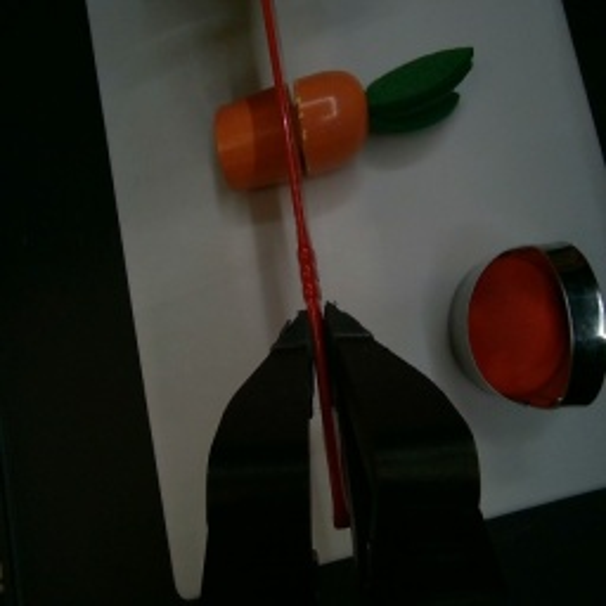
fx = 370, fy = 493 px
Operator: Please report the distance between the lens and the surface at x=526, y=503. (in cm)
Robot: About 19.1 cm from the camera.
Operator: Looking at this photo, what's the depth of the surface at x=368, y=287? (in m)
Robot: The surface at x=368, y=287 sits about 0.207 m away.
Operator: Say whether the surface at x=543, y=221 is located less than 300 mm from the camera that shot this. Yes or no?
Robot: yes
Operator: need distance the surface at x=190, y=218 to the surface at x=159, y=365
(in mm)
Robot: Roughly 66 mm in a straight line.
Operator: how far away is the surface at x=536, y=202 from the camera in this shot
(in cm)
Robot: I'd say 20.2 cm.
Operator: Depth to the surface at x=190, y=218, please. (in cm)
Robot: 21.8 cm.
